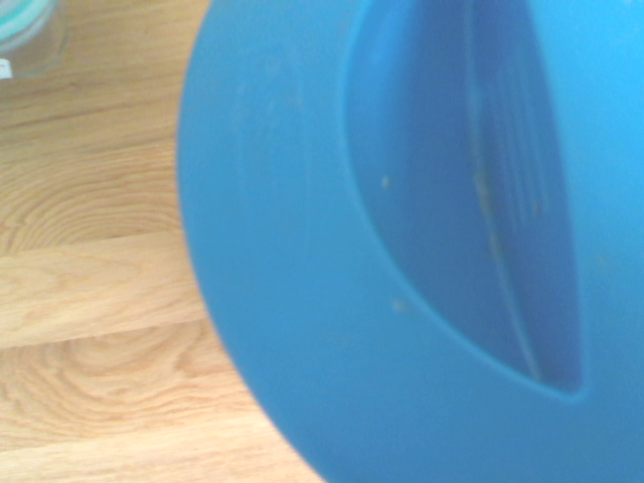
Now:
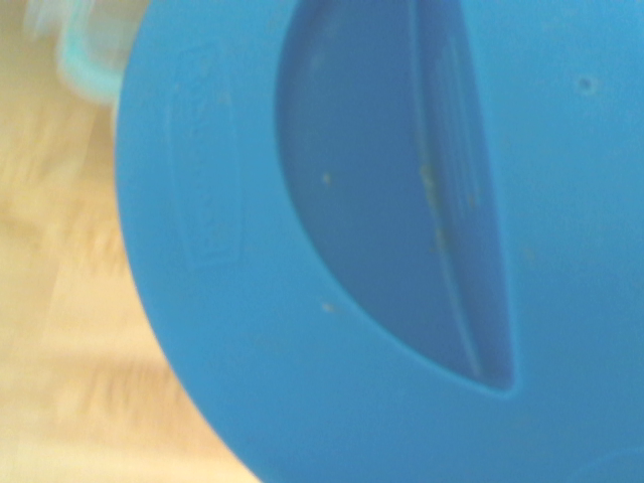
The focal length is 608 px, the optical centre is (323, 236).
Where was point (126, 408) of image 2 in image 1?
[15, 430]
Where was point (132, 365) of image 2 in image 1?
[9, 381]
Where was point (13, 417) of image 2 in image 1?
out of view
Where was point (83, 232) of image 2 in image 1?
out of view
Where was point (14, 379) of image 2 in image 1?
out of view
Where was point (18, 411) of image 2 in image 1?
out of view
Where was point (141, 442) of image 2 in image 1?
[42, 463]
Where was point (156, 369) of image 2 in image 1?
[38, 378]
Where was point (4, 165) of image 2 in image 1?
out of view
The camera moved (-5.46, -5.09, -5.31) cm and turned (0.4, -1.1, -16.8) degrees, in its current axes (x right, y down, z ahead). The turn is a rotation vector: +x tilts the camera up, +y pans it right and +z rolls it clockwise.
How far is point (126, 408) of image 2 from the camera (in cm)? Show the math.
Same point in image 1: (15, 430)
Lens distortion: small
With the camera's turn undone = (15, 430) rotated by (-0.4, 1.1, 16.8) degrees = (-14, 338)
Parallax in x = -14 - 126 = -140 px
Pixels from centre = -14 - 323 = -337 px
Depth = (focal length * move right - pixels from centre * move ahead) / parallax = (608 * (-5.46) - (-337) * (-5.31)) / (-140) = (-3319.68 - 1789.47) / (-140) = -5109.15 / (-140) = 36.5 cm
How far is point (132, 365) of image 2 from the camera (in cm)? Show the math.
Same point in image 1: (9, 381)
Lens distortion: small
With the camera's turn undone = (9, 381) rotated by (-0.4, 1.1, 16.8) degrees = (-6, 289)
Parallax in x = -6 - 132 = -138 px
Pixels from centre = -6 - 323 = -329 px
Depth = (focal length * move right - pixels from centre * move ahead) / parallax = (608 * (-5.46) - (-329) * (-5.31)) / (-138) = (-3319.68 - 1746.99) / (-138) = -5066.67 / (-138) = 36.7 cm
